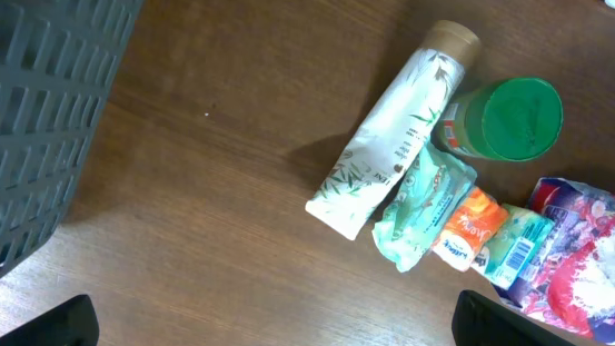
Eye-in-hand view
What's the move from fingertips to the grey basket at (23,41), per gripper axis? Give it in cm.
left 12.1 / up 5.9 / forward 11.3
Along the gripper's forward direction, how far do the fingertips have left to the lid at (523,117)? Give it in cm. Leave out the unit.
20.5
To grab the lid at (523,117), do I steer left or right?
right
Give the straight-line distance between the blue-green packet at (438,180) and the tool tip. Give it in cm. Leave out the unit.
28.0
